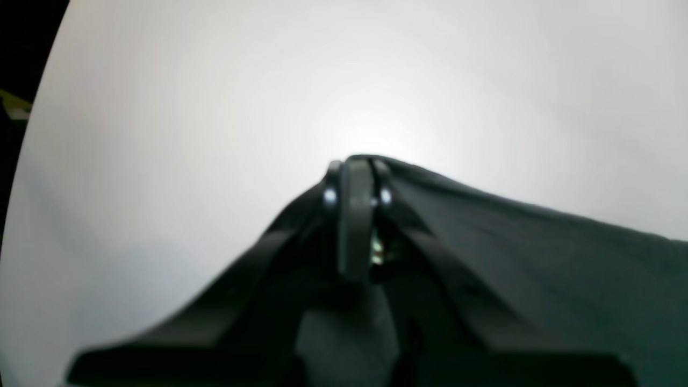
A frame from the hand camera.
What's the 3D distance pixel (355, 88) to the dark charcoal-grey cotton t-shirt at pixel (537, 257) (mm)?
Somewhere around 169 millimetres.
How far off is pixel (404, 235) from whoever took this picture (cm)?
Estimated at 8.4 centimetres.
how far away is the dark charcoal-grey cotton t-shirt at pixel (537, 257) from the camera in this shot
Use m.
0.181 metres or so.
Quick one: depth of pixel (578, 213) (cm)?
18.6 centimetres or so.
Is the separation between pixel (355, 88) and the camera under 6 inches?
No.
